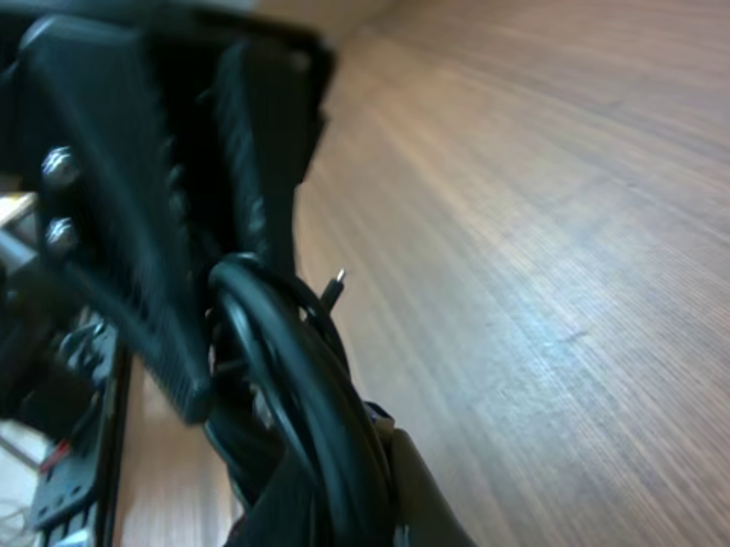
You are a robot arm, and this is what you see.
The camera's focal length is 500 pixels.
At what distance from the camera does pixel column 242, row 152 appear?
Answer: Looks like 4.4 in.
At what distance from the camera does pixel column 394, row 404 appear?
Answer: Looks like 12.5 in.
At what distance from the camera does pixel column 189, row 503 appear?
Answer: Looks like 13.8 in.
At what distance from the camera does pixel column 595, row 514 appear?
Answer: Looks like 8.9 in.
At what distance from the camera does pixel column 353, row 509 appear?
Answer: Looks like 2.7 in.
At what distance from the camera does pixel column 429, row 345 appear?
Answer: Looks like 13.2 in.
